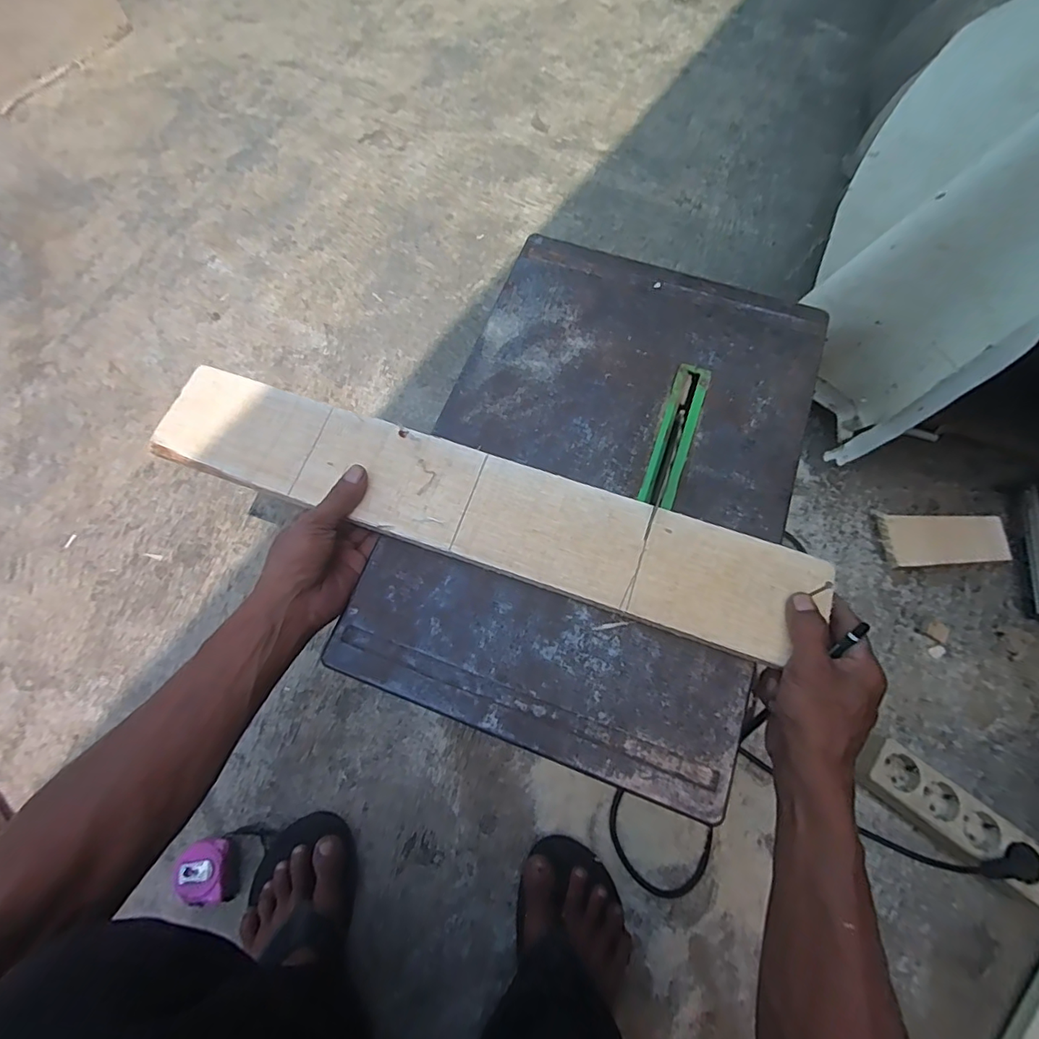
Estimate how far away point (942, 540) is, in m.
0.67
